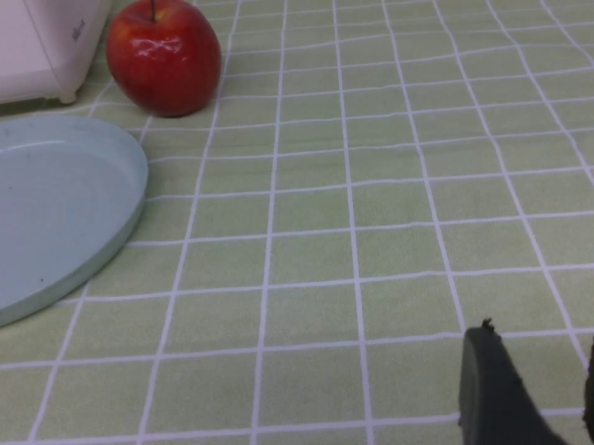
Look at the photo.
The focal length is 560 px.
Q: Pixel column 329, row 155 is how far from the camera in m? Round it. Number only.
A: 0.37
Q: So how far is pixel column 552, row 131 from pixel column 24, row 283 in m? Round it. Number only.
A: 0.33
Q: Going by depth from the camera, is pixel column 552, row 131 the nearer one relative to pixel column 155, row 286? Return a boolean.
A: false
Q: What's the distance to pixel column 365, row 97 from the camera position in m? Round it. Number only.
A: 0.42
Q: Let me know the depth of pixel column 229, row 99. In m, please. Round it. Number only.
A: 0.44
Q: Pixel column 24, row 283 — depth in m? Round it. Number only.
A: 0.31
